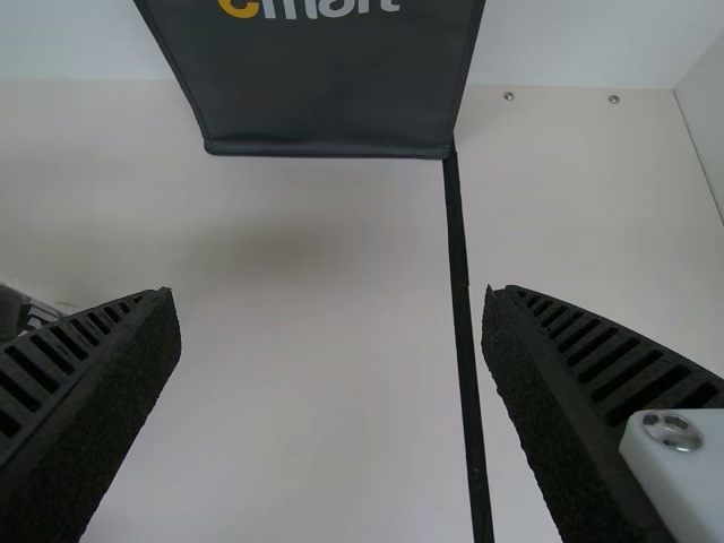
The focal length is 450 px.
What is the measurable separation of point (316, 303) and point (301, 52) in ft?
0.789

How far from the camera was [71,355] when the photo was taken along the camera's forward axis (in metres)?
0.083

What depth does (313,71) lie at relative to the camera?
43.0cm

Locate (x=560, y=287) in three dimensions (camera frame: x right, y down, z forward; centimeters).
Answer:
(20.8, 1.8, 46.7)

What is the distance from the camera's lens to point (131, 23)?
506 mm

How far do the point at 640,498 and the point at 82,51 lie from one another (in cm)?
68.1

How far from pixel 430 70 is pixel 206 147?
0.271 metres

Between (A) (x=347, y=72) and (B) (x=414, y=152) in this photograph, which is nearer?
(A) (x=347, y=72)

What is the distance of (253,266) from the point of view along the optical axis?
469 millimetres

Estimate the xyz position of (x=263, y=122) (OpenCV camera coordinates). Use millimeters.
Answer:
(-110, -164, 489)

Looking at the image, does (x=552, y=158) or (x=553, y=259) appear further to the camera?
(x=552, y=158)

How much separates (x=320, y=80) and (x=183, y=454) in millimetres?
374

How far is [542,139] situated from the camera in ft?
1.802

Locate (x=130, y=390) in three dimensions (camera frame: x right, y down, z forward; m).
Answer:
(-0.047, 0.024, 0.088)

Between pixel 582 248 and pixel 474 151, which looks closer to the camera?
pixel 582 248

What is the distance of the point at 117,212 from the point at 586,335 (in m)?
0.521

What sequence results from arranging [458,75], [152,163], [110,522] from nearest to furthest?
1. [110,522]
2. [458,75]
3. [152,163]

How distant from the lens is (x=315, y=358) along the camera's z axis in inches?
16.96

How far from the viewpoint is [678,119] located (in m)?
0.570

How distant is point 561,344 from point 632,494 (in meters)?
0.034

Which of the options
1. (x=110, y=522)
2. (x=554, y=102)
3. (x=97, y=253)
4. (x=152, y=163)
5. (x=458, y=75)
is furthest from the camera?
(x=554, y=102)

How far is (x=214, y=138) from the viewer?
51.4 cm

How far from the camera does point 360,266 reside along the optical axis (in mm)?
472
